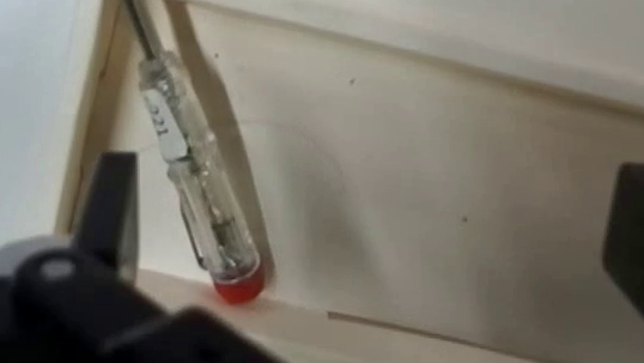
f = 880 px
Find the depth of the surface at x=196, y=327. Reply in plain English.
The surface at x=196, y=327 sits about 97 millimetres away.
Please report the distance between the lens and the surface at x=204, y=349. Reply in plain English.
About 94 millimetres.
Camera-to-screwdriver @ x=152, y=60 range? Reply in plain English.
Its depth is about 220 millimetres.
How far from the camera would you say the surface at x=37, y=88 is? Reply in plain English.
Roughly 243 millimetres from the viewpoint.
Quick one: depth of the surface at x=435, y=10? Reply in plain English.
248 millimetres.
